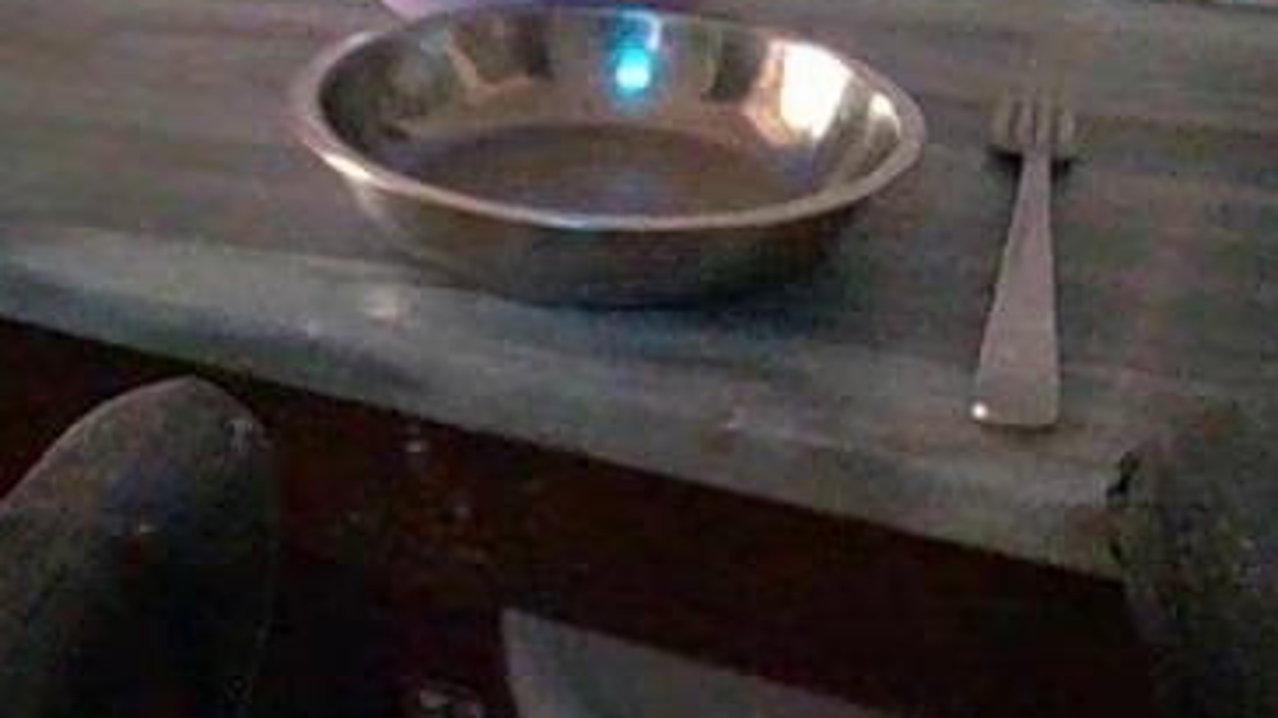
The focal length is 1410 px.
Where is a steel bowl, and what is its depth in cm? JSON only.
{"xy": [561, 152], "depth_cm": 35.5}
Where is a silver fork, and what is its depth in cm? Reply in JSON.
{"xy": [1020, 387], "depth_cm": 26.6}
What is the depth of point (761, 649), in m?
0.290
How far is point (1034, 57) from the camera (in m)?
0.455
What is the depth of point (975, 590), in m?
0.261
